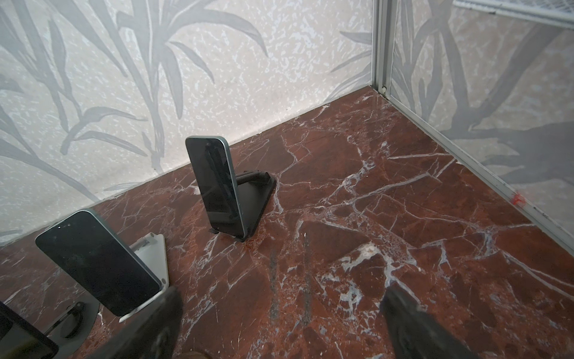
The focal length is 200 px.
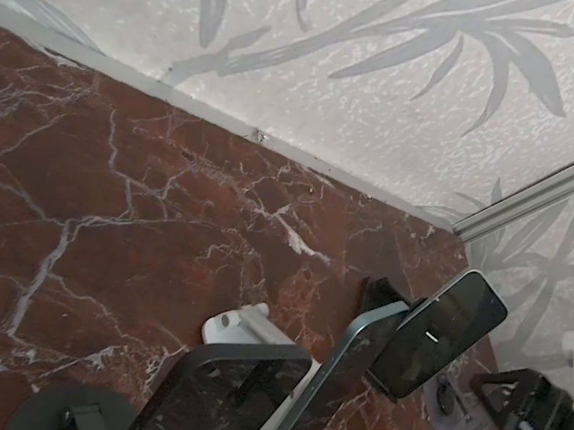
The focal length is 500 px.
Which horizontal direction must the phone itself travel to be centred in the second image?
left

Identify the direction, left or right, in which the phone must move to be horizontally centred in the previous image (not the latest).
right

